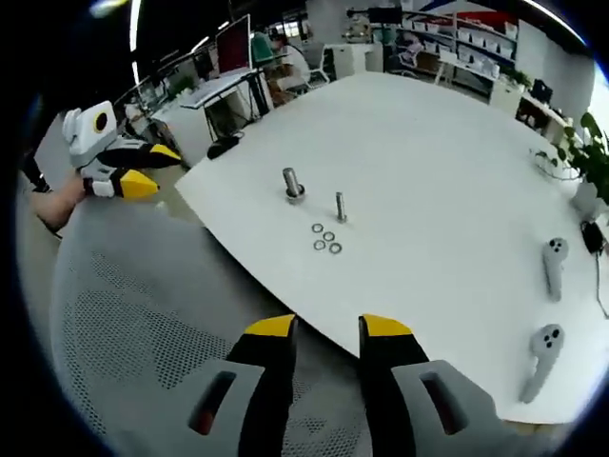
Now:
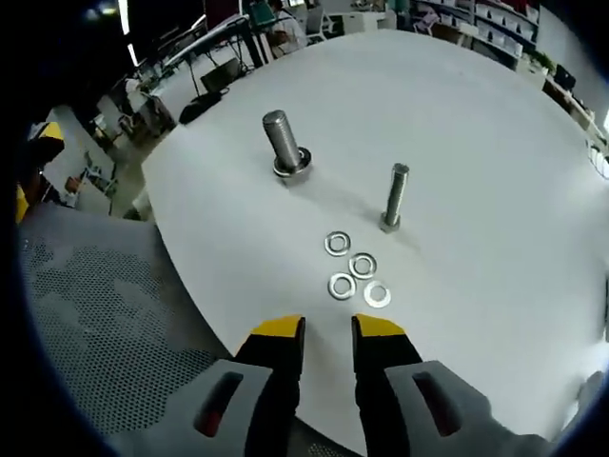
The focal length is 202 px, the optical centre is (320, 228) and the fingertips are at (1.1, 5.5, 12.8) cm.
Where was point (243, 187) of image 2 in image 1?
[266, 204]
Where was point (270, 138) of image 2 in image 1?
[286, 180]
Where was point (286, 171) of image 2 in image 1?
[292, 196]
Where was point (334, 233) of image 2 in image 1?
[315, 224]
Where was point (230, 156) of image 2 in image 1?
[255, 186]
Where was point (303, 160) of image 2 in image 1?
[300, 191]
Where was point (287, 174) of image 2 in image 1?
[293, 198]
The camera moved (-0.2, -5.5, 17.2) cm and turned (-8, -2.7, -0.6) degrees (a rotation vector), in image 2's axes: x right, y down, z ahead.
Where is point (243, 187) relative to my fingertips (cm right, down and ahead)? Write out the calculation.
Match in image 1: (266, 204)
Lens distortion: too large to triangulate
Depth by eye ≈ 19.5 cm
Right of the camera ≈ -8.0 cm
Down from the camera ≈ -4.3 cm
Offset = (right, down, depth) − fingertips = (-8.0, -4.3, 19.5) − (1.1, 5.5, 12.8) = (-9.1, -9.8, 6.7) cm
If I closed now, would that point be between the fingertips? no
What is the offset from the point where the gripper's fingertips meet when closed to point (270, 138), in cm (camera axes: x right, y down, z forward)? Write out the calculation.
Match in image 1: (286, 180)
Lens distortion: too large to triangulate
Depth by eye ≈ 14.1 cm
Right of the camera ≈ -3.8 cm
Down from the camera ≈ -6.9 cm
Offset = (right, down, depth) − fingertips = (-3.8, -6.9, 14.1) − (1.1, 5.5, 12.8) = (-4.9, -12.4, 1.3) cm
If I closed now, would that point be between the fingertips? no
